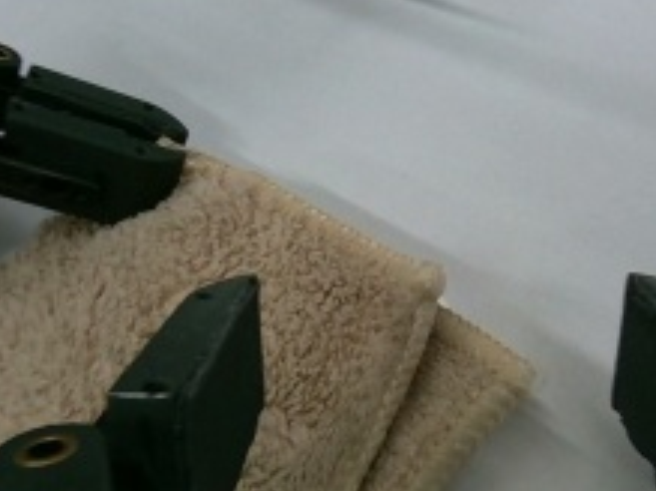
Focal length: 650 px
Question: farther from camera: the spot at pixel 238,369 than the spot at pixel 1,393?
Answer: no

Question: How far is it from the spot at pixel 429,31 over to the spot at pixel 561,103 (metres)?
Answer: 0.049

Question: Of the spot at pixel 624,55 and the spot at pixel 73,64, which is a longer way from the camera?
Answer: spot at pixel 73,64

